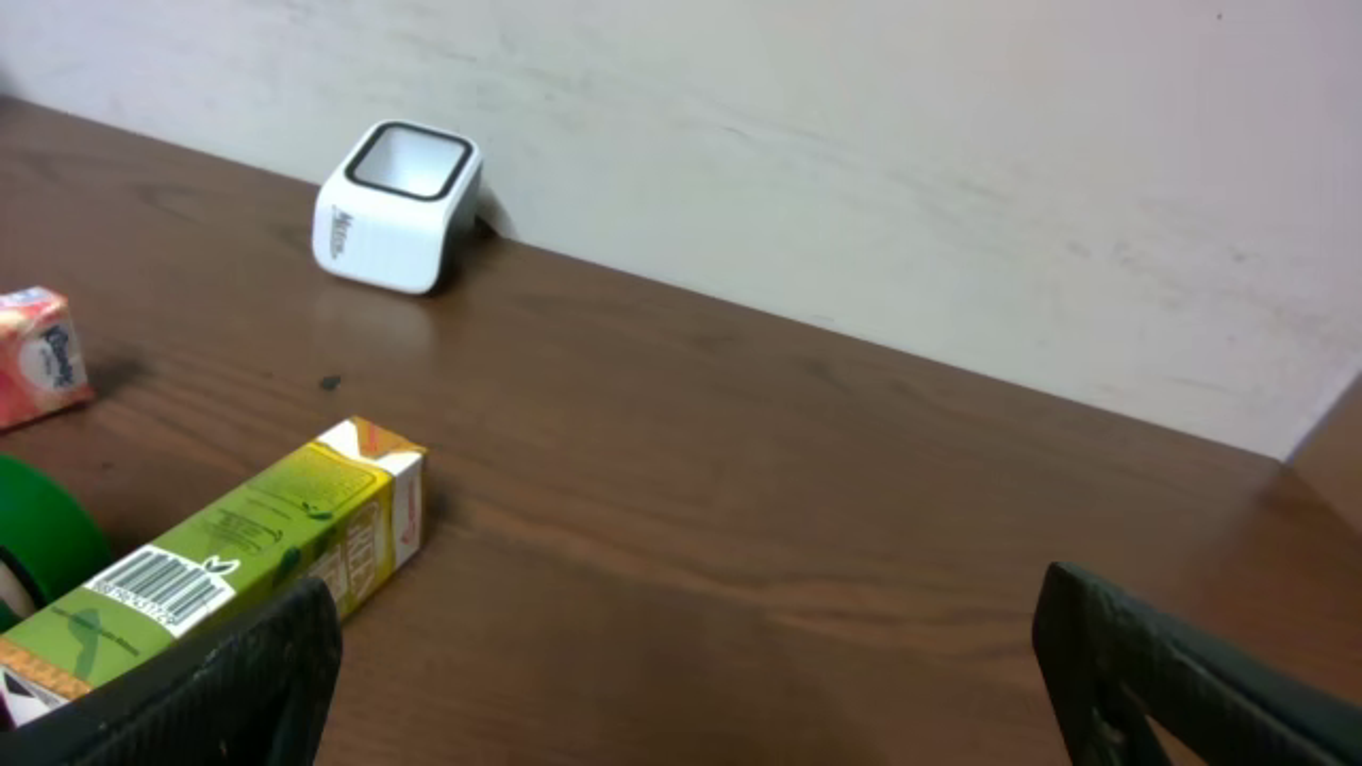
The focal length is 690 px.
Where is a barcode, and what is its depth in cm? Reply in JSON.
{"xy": [158, 584], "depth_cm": 19.6}
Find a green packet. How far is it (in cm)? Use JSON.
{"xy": [320, 520], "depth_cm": 23.1}
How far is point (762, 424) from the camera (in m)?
0.461
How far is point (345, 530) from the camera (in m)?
0.241
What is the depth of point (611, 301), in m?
0.562
